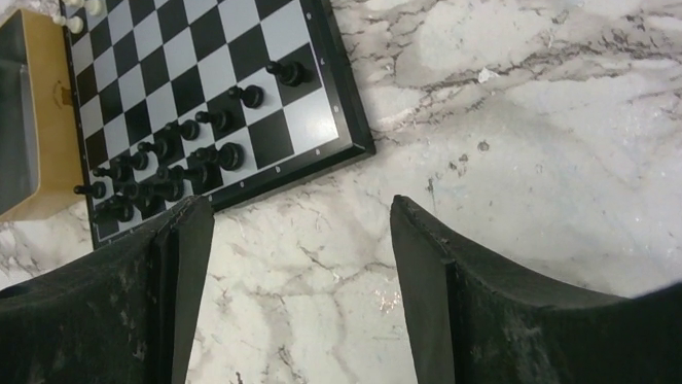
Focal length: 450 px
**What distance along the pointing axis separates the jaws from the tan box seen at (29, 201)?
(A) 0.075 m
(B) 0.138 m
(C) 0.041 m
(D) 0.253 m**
(B)

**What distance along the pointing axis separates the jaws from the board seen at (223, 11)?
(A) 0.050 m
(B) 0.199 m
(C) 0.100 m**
(B)

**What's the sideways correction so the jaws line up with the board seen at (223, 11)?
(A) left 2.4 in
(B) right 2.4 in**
(A)

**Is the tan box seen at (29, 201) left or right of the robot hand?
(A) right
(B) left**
(B)

